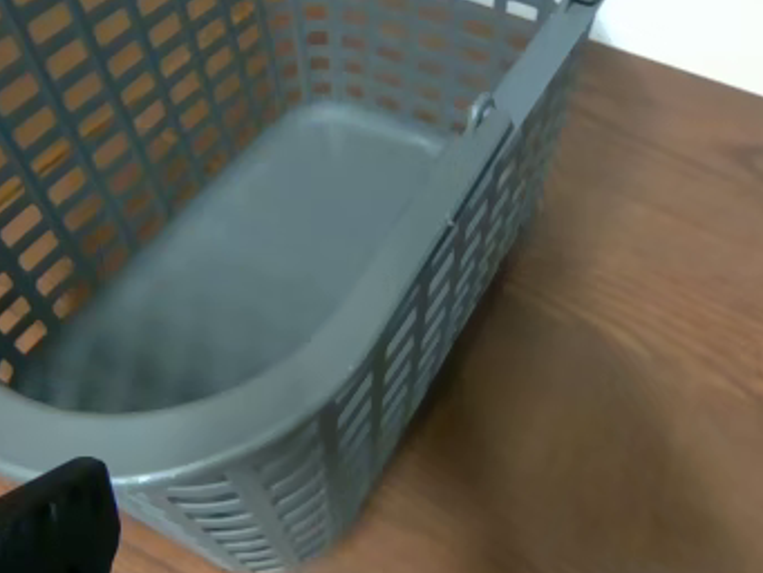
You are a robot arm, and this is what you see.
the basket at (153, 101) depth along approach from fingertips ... 39.7 cm
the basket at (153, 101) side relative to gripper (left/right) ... Left
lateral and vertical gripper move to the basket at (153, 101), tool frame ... 20.3 cm left, then 5.3 cm down
